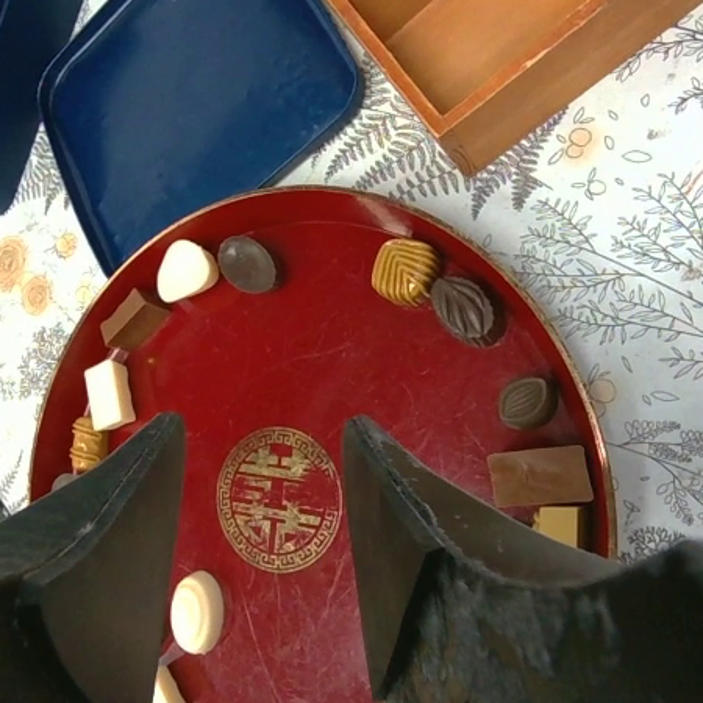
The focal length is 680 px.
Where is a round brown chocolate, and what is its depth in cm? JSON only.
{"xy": [528, 402], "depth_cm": 26.8}
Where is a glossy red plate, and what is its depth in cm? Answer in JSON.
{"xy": [299, 356], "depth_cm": 33.7}
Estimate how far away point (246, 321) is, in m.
0.356
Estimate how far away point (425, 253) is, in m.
0.294
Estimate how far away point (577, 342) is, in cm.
27.7
